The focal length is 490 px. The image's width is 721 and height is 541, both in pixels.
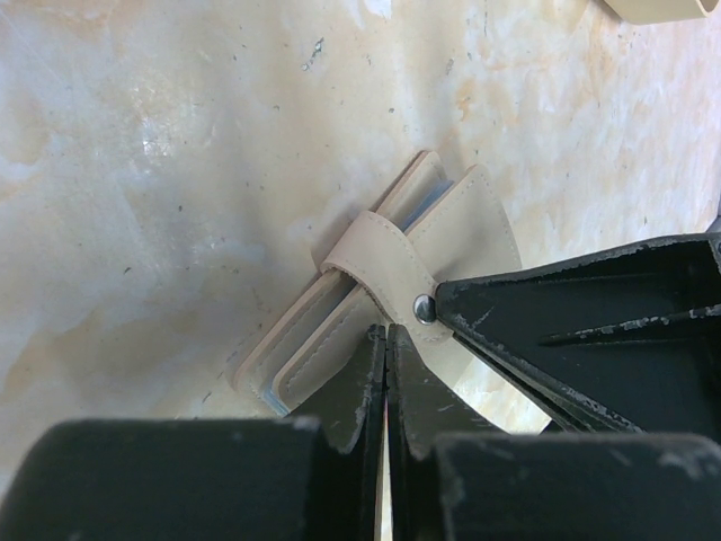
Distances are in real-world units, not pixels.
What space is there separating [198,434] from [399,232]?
12.1cm

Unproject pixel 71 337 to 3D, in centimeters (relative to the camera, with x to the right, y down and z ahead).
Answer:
(-6.1, 1.4, 10.6)

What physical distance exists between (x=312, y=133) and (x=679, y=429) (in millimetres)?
126

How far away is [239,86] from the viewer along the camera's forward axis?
0.398 ft

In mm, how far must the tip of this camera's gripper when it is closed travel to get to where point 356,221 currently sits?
36

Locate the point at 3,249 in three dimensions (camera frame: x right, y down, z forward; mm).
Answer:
(-68, -4, 95)

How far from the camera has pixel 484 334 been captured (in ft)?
0.478

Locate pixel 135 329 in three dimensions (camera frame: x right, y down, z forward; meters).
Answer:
(-0.052, 0.014, 0.115)

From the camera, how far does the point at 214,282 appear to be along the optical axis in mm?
126

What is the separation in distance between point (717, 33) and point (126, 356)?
1.775ft

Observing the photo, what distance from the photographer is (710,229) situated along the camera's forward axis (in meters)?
0.596

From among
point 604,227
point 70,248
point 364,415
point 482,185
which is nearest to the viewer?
point 364,415

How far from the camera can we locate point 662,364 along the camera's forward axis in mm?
129

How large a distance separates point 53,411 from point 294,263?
0.221ft

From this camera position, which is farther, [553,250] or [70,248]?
[553,250]

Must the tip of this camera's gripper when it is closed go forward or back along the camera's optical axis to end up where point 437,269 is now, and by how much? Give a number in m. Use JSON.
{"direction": "forward", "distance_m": 0.021}

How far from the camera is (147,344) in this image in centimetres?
11.7

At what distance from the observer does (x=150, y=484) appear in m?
0.032

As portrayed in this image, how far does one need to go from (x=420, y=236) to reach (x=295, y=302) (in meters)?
0.048

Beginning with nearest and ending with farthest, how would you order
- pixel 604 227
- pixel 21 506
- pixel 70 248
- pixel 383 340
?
pixel 21 506 < pixel 70 248 < pixel 383 340 < pixel 604 227

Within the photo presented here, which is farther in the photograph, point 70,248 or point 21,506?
point 70,248

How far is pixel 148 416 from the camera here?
121mm

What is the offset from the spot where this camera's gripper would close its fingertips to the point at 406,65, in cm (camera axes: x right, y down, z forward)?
(0.7, -8.7, 1.0)

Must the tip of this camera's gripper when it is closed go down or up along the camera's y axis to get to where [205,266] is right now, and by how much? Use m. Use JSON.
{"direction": "up", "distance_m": 0.020}

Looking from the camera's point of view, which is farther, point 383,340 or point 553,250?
point 553,250

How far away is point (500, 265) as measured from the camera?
7.78 inches

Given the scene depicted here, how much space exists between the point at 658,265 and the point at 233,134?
12.5cm
